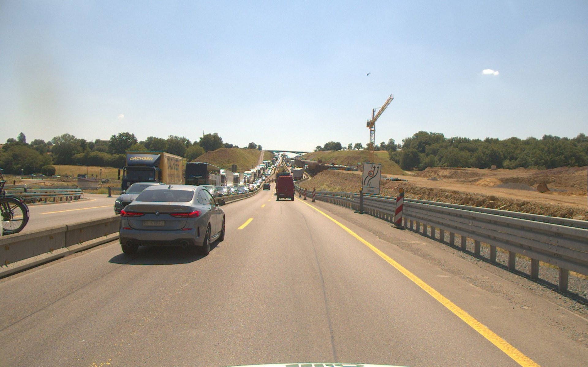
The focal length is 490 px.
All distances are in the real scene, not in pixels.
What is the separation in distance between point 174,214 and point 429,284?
4526 millimetres

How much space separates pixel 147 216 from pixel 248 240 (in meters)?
4.66

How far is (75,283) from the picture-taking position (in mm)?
7294

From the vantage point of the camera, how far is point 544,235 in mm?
8451

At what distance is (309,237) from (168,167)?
2475 cm

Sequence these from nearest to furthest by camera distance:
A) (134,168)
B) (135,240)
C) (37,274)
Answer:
(37,274)
(135,240)
(134,168)

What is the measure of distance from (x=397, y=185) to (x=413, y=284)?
51.1 meters

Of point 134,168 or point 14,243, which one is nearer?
point 14,243

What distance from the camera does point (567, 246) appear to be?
304 inches

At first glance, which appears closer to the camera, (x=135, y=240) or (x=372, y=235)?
(x=135, y=240)

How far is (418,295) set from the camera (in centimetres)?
699

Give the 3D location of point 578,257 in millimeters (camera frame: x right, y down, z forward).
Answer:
(4241, 1110, 7487)

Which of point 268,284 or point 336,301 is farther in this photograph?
point 268,284

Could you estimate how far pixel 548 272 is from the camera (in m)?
9.48

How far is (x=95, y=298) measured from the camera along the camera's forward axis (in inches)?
254

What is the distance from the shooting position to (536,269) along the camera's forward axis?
29.3 ft

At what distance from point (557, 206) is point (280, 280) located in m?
19.9

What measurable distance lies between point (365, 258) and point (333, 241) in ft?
10.4

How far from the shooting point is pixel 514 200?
28698mm

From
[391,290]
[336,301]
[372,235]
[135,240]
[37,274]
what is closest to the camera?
[336,301]

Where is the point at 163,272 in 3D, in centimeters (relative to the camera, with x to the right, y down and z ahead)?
(-227, 147, 834)

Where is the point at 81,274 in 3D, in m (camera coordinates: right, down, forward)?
(-3.57, 1.48, 8.11)

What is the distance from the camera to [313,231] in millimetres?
16101
